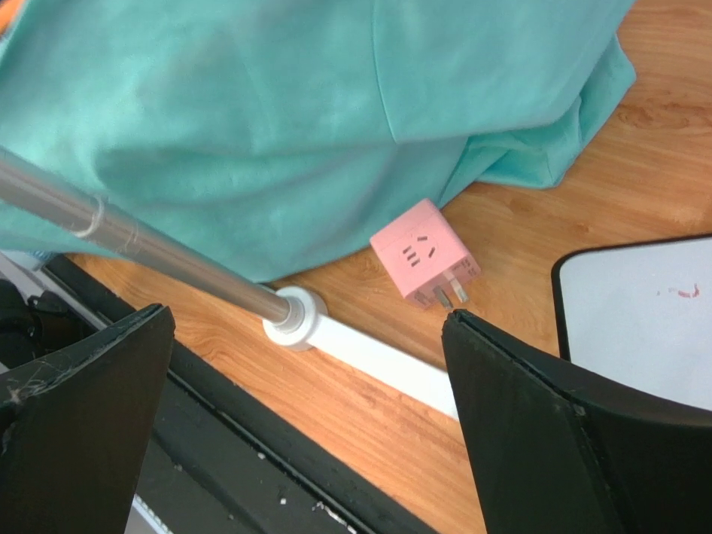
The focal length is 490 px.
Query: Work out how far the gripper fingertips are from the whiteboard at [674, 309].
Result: 0.257 metres
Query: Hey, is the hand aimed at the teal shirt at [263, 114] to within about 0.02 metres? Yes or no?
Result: no
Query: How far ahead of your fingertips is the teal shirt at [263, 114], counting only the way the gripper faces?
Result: 0.158 metres
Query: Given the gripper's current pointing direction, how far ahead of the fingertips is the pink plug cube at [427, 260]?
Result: 0.152 metres
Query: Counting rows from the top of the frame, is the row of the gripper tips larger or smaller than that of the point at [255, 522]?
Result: smaller
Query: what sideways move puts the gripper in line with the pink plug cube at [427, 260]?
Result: 0.092 metres right
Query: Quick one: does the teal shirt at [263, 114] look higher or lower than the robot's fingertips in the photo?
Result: higher
